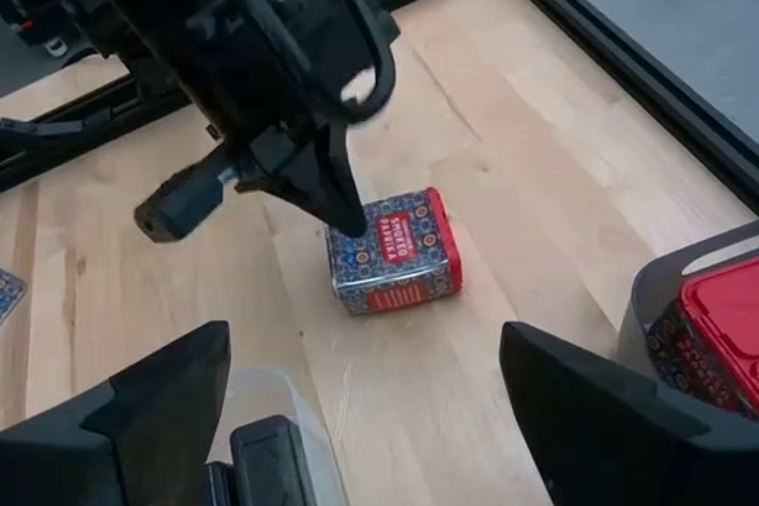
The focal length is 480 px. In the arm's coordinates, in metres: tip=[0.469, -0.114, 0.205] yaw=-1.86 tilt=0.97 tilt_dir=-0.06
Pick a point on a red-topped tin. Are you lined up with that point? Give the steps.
Red-topped tin: at (733, 300)
Going straight down, the gripper lands at: (454, 471)
Gap right in the image ≈ 0.130 m
Gap up in the image ≈ 0.049 m
Image right, in the arm's axes = (cos(yaw), sin(yaw)) = (cos(-1.86), sin(-1.86)) = (-0.285, -0.958)
Image up, in the arm's axes = (-sin(yaw), cos(yaw)) = (0.958, -0.285)
Move = gap right × image right + gap up × image up = 0.130 × (-0.285, -0.958) + 0.049 × (0.958, -0.285) = (0.010, -0.139) m
Target = tip + move = (0.469, -0.114) + (0.010, -0.139) = (0.479, -0.253) m
Length of the move = √(0.010² + (-0.139)²) = 0.139 m
Lined up (within 0.02 m)? 0.139 ≥ 0.02, so no
